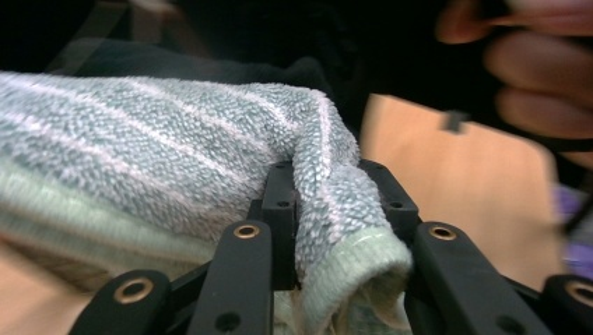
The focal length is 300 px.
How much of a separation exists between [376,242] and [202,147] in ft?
0.209

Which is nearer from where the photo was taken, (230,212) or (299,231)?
(299,231)

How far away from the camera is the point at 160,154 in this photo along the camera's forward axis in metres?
0.095

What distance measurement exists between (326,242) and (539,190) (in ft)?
0.940

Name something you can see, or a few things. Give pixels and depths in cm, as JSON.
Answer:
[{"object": "towel", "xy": [174, 168], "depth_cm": 9.4}]

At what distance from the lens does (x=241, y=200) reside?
10.0cm

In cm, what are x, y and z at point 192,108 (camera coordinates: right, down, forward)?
(-3.5, -2.0, 10.2)

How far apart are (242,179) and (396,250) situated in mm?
55

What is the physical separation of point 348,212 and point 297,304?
27 mm

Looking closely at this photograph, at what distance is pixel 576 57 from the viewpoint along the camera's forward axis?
0.114 metres

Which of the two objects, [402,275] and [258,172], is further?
[258,172]

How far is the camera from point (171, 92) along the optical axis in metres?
0.108

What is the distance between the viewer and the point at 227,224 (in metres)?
0.100

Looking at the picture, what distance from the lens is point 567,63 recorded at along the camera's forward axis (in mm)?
117

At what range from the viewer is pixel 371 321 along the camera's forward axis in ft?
0.261

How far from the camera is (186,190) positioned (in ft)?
0.308

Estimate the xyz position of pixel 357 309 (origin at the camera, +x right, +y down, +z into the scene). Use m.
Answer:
(0.016, 0.037, 0.079)

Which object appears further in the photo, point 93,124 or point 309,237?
point 93,124
